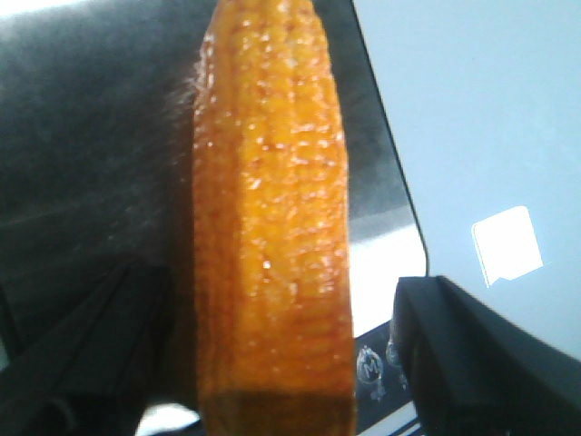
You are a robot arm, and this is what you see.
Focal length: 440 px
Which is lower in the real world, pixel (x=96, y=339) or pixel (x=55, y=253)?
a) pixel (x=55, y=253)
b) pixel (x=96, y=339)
a

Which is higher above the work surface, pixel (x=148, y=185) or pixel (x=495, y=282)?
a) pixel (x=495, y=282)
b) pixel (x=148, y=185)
b

